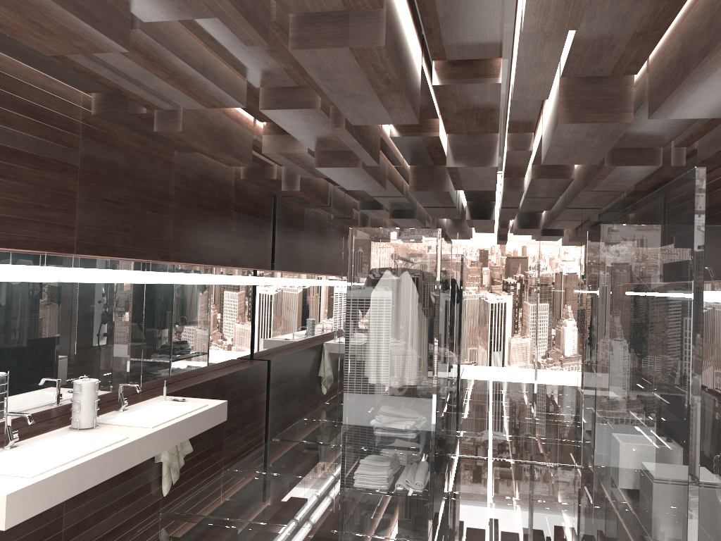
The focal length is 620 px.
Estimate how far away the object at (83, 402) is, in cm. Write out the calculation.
Edge pixels: (86, 376), (83, 429)
True size ≈ 28.4 cm
Size in the image = √((86 - 83)² + (429 - 376)²) = 53 px
Distance from the camera = focal length × true size / size in the image = 620 × 28.4 / 53 = 332.2 cm
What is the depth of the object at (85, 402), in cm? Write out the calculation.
Edge pixels: (86, 376), (83, 429)
True size ≈ 28.2 cm
Size in the image = √((86 - 83)² + (429 - 376)²) = 53 px
Distance from the camera = focal length × true size / size in the image = 620 × 28.2 / 53 = 329.9 cm
